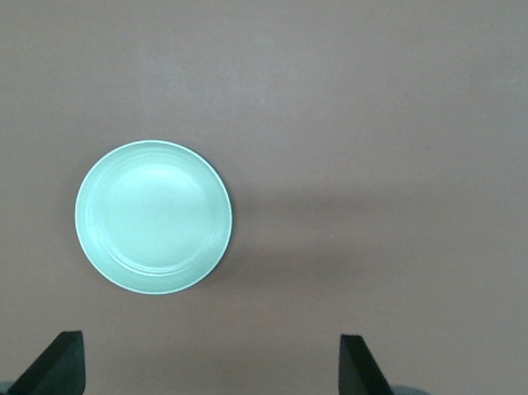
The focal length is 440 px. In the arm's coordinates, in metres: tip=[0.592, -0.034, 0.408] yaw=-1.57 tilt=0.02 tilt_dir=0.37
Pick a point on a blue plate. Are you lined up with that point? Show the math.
Blue plate: pixel (153, 212)
Where the gripper would land: (235, 201)
Error right in the image ≈ -0.107 m
Error up in the image ≈ -0.013 m
Image right, in the arm's axes = (cos(yaw), sin(yaw)) = (cos(-1.57), sin(-1.57)) = (0.001, -1.000)
Image up, in the arm's axes = (-sin(yaw), cos(yaw)) = (1.000, 0.001)
Move = error right × image right + error up × image up = -0.107 × (0.001, -1.000) + (-0.013) × (1.000, 0.001) = (-0.013, 0.107) m
Target = tip + move = (0.592, -0.034) + (-0.013, 0.107) = (0.579, 0.073) m
Distance to move = √((-0.013)² + 0.107²) = 0.108 m
Lined up (within 0.02 m)? 0.108 ≥ 0.02, so no
